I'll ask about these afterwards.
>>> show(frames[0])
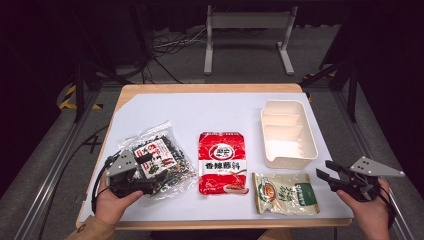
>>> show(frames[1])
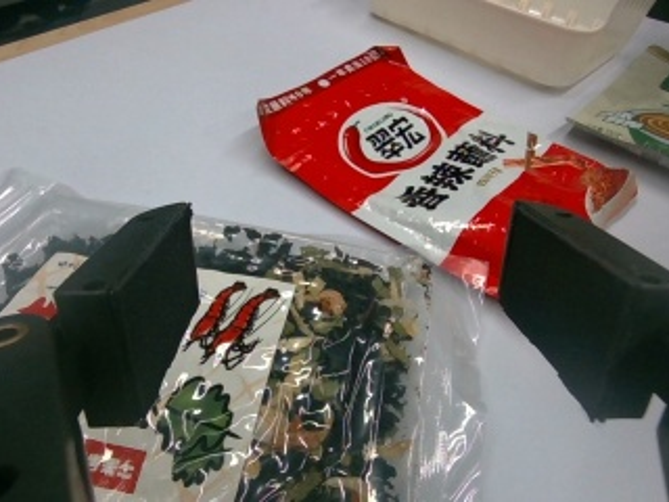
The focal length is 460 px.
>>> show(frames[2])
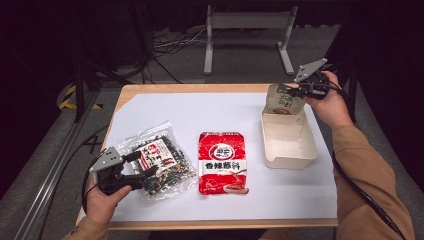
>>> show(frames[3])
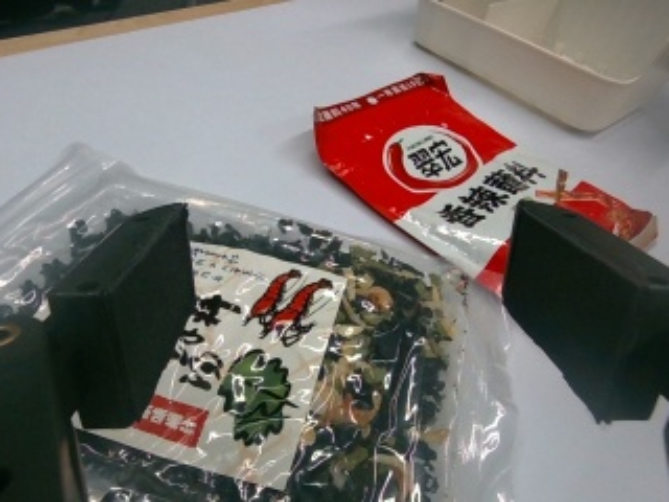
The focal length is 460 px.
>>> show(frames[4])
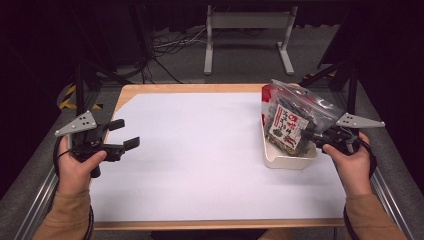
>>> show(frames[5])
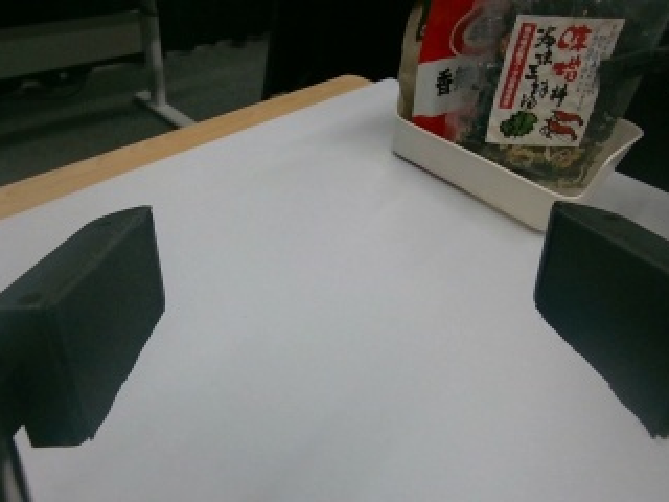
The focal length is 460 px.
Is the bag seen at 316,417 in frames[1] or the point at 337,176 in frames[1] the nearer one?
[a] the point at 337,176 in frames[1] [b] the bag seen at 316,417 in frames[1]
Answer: b
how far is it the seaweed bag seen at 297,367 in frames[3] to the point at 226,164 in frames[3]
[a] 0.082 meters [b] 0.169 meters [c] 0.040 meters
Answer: b
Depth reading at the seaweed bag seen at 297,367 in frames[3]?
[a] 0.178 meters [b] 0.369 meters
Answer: a
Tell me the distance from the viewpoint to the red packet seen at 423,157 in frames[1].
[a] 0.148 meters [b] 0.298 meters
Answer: b
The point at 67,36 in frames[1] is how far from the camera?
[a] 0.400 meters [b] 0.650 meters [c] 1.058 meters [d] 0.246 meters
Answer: a
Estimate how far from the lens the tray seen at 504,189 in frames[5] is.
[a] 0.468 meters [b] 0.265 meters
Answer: a
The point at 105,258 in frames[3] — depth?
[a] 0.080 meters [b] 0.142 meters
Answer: a
